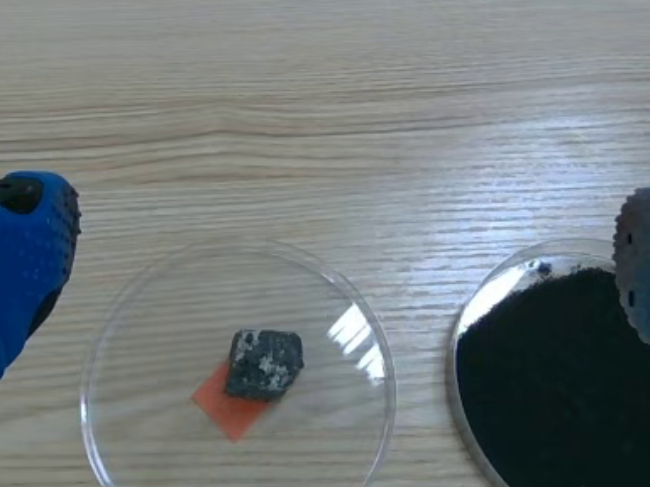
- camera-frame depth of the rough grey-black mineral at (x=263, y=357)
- 18.3 cm
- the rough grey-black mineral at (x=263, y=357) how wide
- 2.1 cm
